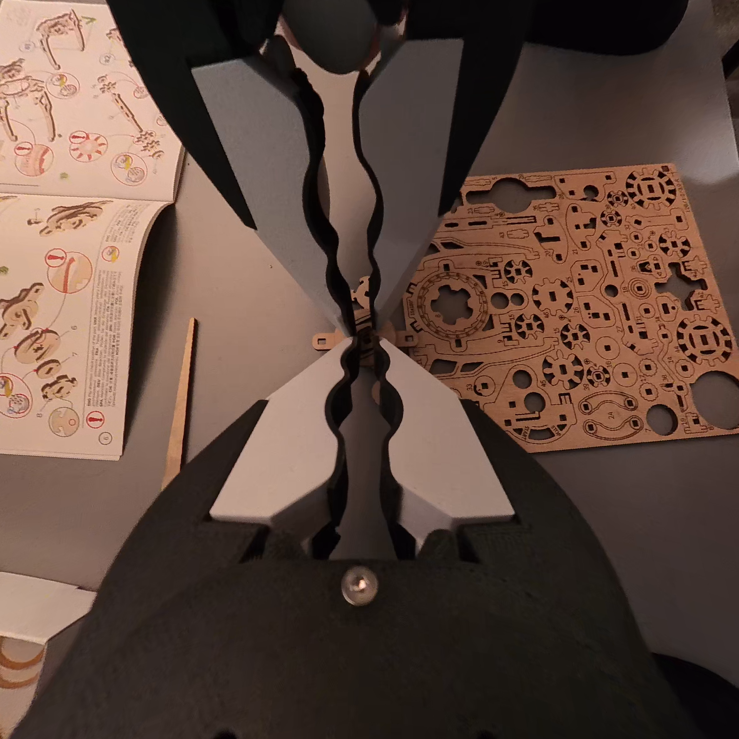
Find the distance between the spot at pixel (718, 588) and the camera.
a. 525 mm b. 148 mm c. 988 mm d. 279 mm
b.
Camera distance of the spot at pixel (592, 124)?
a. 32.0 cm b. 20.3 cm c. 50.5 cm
b.
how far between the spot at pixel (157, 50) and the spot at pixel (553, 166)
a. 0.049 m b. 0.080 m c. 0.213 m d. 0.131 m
c.
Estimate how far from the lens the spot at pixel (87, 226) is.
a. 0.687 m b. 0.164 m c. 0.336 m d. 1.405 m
b.
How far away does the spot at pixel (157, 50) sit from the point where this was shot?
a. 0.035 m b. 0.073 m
b.
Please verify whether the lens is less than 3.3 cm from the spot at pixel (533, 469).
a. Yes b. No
b.
